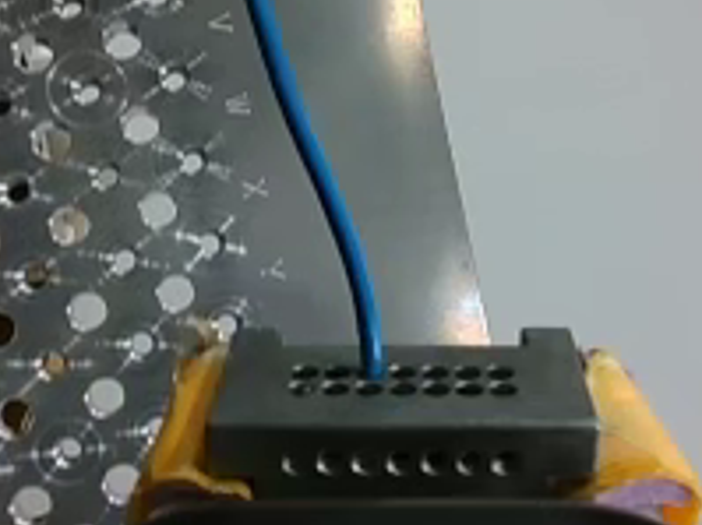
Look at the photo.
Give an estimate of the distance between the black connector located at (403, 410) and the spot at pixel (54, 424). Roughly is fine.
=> 15 cm
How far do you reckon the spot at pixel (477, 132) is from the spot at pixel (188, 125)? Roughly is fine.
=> 8 cm
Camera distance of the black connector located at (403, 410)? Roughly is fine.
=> 11 cm
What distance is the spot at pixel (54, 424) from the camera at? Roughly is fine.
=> 24 cm
